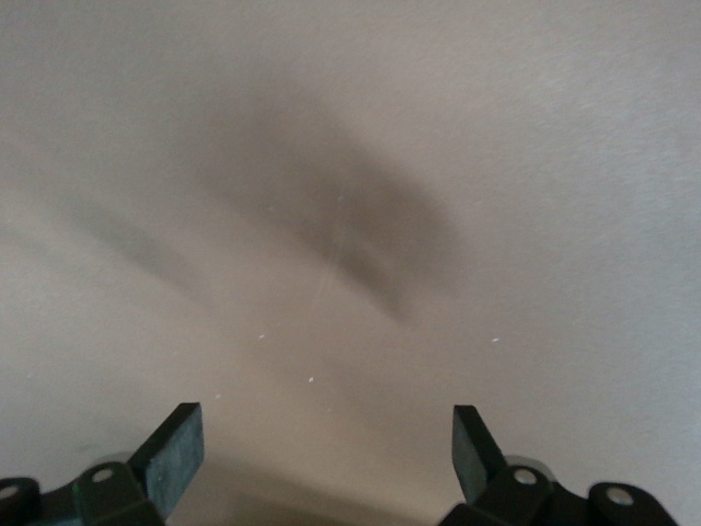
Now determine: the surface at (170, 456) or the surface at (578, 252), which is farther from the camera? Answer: the surface at (578, 252)
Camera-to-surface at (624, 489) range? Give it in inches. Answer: 4 in
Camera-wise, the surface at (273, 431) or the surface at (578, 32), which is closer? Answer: the surface at (578, 32)
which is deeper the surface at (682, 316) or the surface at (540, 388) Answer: the surface at (540, 388)
